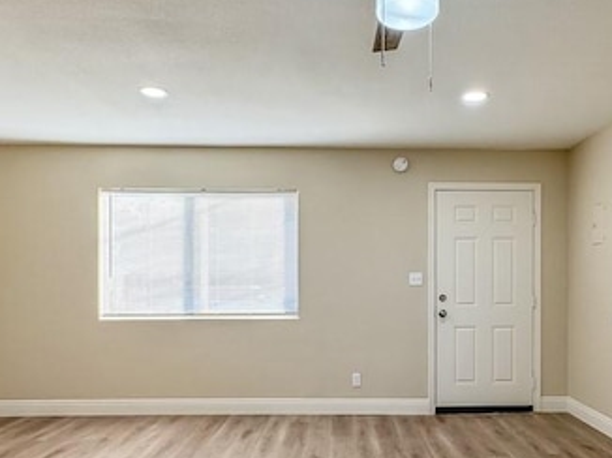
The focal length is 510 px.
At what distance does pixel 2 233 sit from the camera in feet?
16.5

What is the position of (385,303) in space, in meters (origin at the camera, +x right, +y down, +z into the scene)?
(0.78, 0.72, 4.70)

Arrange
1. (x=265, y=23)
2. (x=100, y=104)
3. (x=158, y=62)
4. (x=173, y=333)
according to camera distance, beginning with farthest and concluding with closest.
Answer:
1. (x=173, y=333)
2. (x=100, y=104)
3. (x=158, y=62)
4. (x=265, y=23)

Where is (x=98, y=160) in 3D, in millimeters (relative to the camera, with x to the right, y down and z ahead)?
(-1884, -594, 5060)

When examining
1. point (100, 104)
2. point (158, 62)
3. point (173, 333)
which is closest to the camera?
point (158, 62)

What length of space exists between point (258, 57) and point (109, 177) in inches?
104

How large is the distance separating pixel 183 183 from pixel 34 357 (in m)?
2.12

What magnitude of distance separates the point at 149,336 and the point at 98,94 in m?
2.22

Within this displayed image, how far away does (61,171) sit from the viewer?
506cm

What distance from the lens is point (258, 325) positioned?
477cm

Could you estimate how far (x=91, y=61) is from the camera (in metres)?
3.15

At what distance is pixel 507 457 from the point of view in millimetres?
3271

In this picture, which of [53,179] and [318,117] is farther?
[53,179]

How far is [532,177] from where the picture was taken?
4.74 m

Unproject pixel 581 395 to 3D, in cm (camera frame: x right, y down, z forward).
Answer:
(251, 151, 419)

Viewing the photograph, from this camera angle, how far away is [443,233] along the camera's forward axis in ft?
15.6

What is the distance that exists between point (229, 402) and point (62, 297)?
5.99 feet

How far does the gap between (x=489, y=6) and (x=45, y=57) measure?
7.86ft

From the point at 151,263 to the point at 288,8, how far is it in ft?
10.4

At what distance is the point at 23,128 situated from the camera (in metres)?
4.56

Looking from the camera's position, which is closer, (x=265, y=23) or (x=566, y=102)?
(x=265, y=23)

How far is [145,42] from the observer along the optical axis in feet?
9.45
